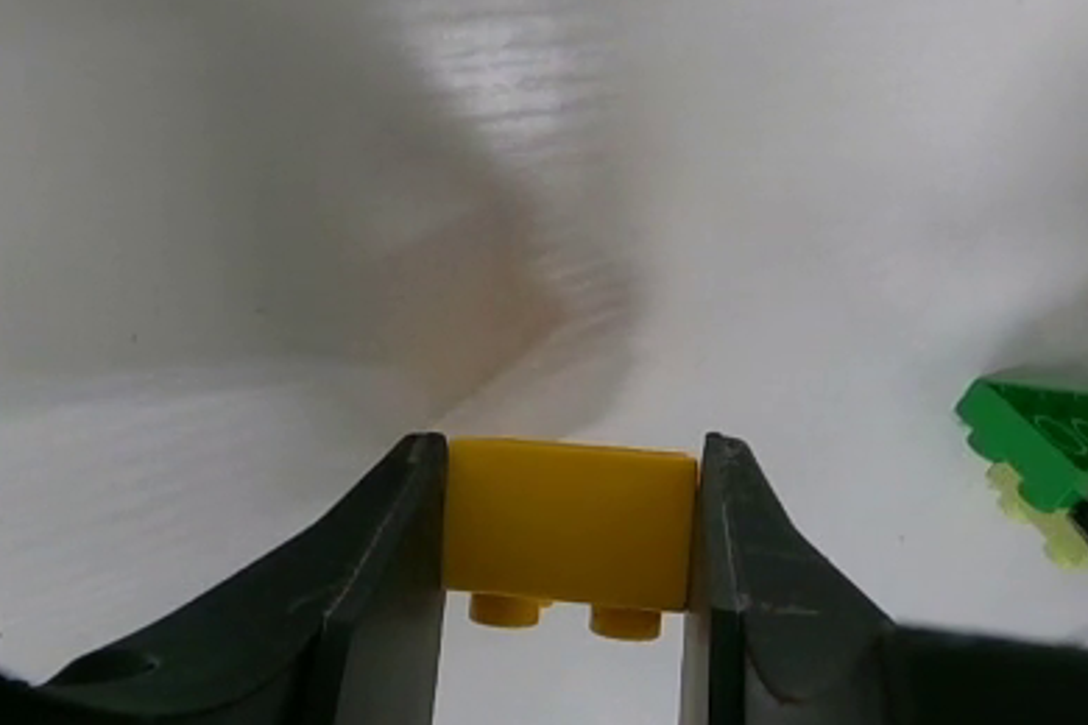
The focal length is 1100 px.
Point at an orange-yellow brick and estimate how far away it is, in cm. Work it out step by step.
Position in the image: (573, 520)
Edges: (564, 601), (575, 446)
Apparent span = sqrt((575 - 564)**2 + (601 - 446)**2) = 155 px
Real span ~ 1.9 cm
Distance = focal length * real span / apparent span = 1100 * 1.9 / 155 = 13.5 cm
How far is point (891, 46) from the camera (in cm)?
16.4
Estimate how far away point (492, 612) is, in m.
0.143
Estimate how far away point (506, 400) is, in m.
0.175
